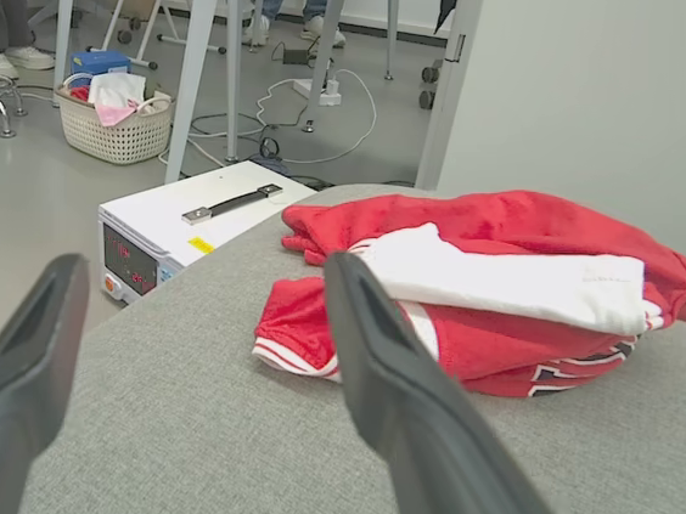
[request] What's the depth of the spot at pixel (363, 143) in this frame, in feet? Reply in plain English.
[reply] The spot at pixel (363, 143) is at a depth of 5.8 feet.
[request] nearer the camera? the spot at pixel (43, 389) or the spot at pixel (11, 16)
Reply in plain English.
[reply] Out of the spot at pixel (43, 389) and the spot at pixel (11, 16), closest to the camera is the spot at pixel (43, 389).
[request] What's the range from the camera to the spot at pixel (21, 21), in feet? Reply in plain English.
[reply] The scene depth at the spot at pixel (21, 21) is 6.5 feet.
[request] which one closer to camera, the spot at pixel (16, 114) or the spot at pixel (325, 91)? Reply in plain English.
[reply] Between the spot at pixel (325, 91) and the spot at pixel (16, 114), the nearer to the camera turns out to be the spot at pixel (16, 114).
